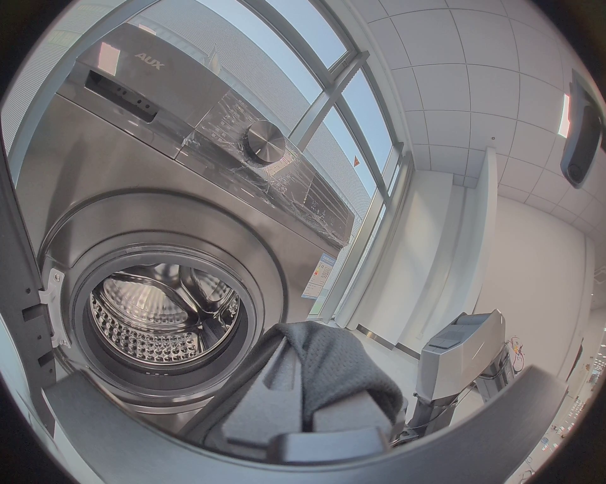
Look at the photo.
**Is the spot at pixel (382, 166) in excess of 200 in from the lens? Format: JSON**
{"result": false}

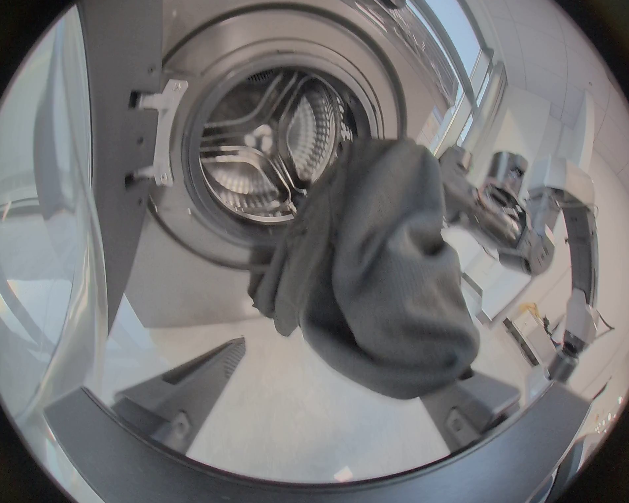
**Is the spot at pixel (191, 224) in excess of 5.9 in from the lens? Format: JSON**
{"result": true}

